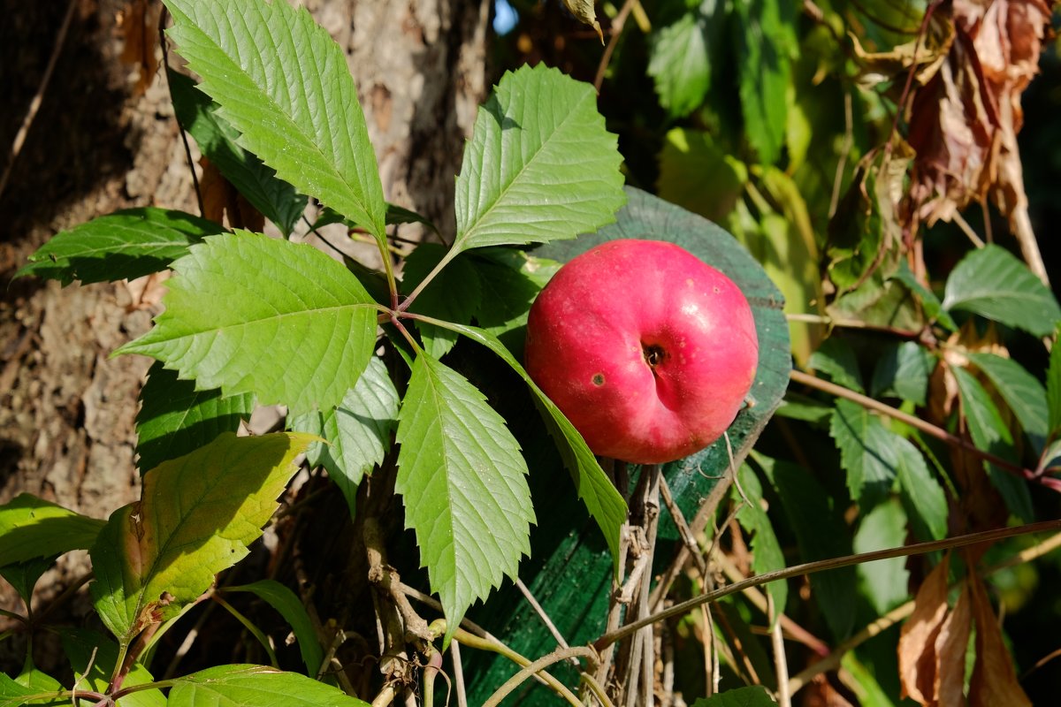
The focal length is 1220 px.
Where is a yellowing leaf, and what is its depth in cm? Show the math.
Location: (187, 528)
Endpoints: (100, 612), (308, 435)
Span in pixels = sqrt((308 - 100)^2 + (612 - 435)^2) = 273 px
True span ≈ 7.9 cm
Depth = focal length * true span / span in pixels = 1220 * 7.9 / 273 = 35.3 cm
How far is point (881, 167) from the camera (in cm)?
53.2
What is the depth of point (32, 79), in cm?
57.0
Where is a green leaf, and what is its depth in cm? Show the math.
Location: (461, 487)
Endpoints: (437, 361), (479, 596)
Span in pixels = sqrt((479 - 437)^2 + (596 - 361)^2) = 239 px
True span ≈ 6.9 cm
Depth = focal length * true span / span in pixels = 1220 * 6.9 / 239 = 35.2 cm
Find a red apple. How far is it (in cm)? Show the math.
Location: (643, 350)
Endpoints: (543, 291), (738, 409)
Span in pixels = sqrt((738 - 543)^2 + (409 - 291)^2) = 228 px
True span ≈ 7.3 cm
Depth = focal length * true span / span in pixels = 1220 * 7.3 / 228 = 39.1 cm
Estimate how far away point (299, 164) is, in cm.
35.7
